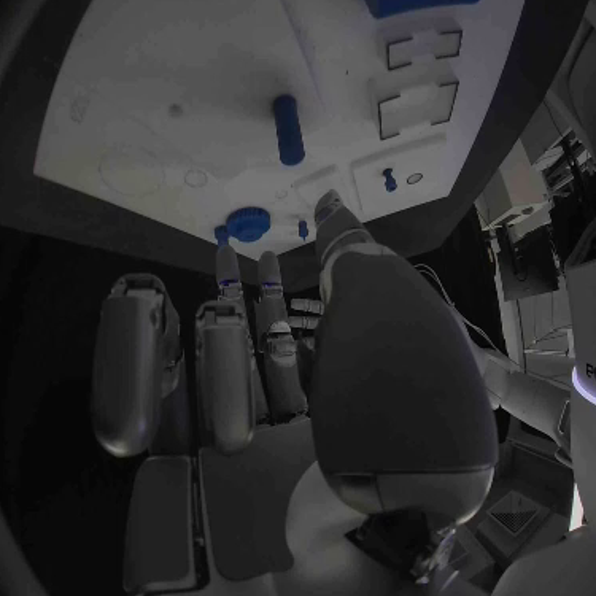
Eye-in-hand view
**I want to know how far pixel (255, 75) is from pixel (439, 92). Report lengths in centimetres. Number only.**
13.4

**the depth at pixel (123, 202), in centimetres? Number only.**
17.6

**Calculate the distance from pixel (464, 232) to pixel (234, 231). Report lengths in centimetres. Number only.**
147.1

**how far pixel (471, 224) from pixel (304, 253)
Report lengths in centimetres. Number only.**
132.3

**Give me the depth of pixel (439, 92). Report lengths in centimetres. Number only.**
11.1

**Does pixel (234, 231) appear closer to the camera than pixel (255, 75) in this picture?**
no

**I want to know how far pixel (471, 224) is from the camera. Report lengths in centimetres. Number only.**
109.1

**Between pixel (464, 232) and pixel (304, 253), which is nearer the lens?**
pixel (304, 253)

